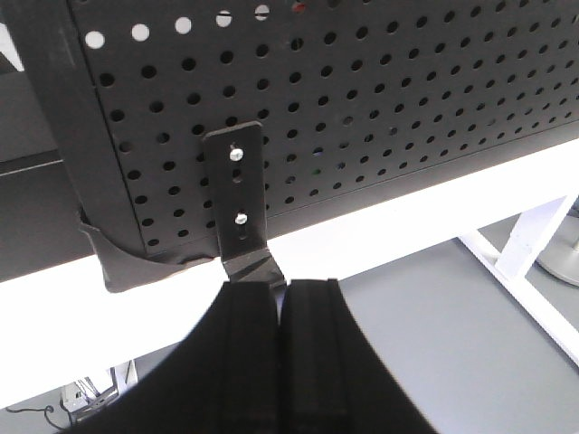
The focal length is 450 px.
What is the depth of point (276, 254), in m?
0.28
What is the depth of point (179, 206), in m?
0.23
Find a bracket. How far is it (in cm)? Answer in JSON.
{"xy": [233, 158], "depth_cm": 21.9}
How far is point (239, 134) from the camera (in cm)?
21.2
